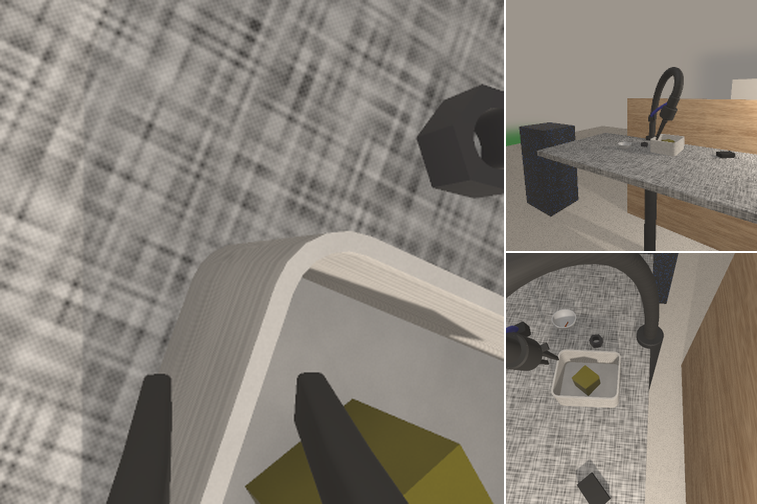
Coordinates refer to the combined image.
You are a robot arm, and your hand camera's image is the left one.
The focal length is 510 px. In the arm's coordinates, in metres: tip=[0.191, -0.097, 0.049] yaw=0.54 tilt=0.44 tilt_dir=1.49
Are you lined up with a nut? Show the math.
Nut: pixel (494, 136)
Where the gripper would land: (149, 342)
Gap right in the image ≈ 0.147 m
Gap up in the image ≈ 0.081 m
Image right, in the arm's axes = (cos(yaw), sin(yaw)) = (cos(0.54), sin(0.54)) = (0.858, 0.514)
Image up, in the arm's axes = (-sin(yaw), cos(yaw)) = (-0.514, 0.858)
Move = gap right × image right + gap up × image up = 0.147 × (0.858, 0.514) + 0.081 × (-0.514, 0.858) = (0.084, 0.145) m
New position = tip + move = (0.191, -0.097) + (0.084, 0.145) = (0.275, 0.048) m
Distance to move = √(0.084² + 0.145²) = 0.168 m
Lined up (within 0.02 m)? 0.168 ≥ 0.02, so no
